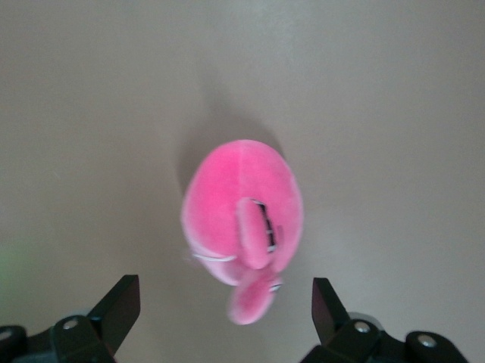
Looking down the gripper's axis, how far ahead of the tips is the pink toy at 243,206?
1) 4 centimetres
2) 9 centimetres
2

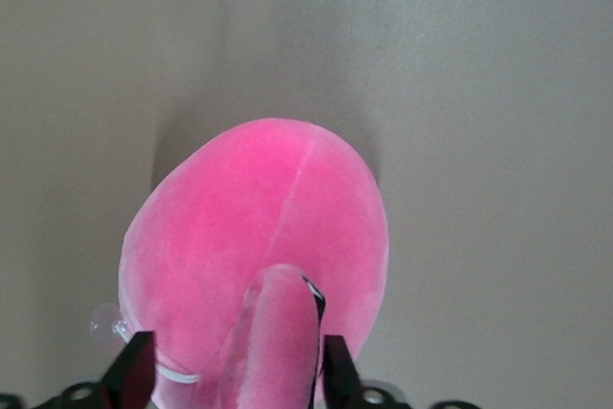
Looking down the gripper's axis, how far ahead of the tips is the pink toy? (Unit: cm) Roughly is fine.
1 centimetre

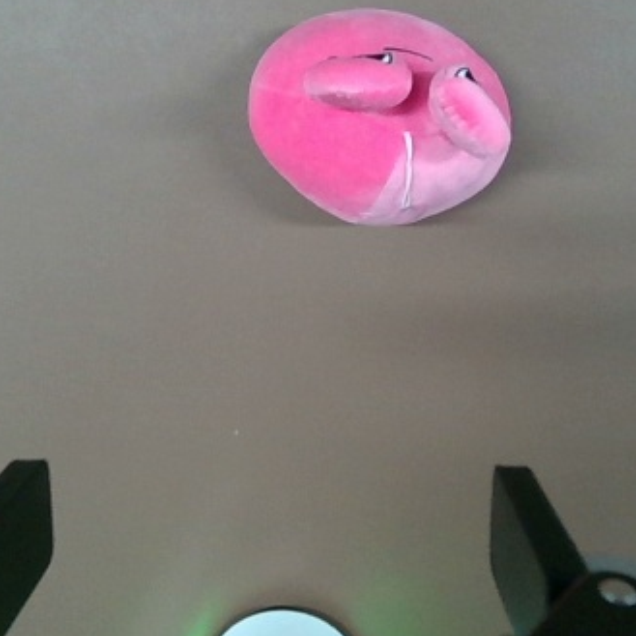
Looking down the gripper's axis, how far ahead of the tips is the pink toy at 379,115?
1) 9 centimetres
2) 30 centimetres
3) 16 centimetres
2

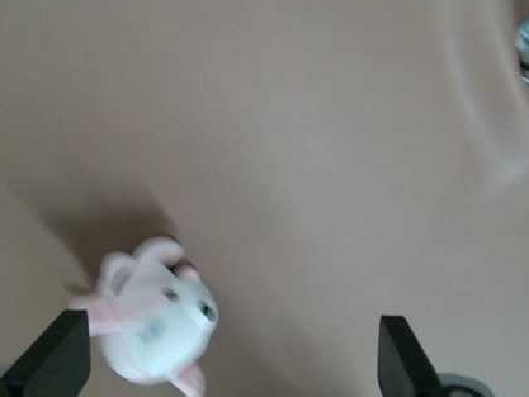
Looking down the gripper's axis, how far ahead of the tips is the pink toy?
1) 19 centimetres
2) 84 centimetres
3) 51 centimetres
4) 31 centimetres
4

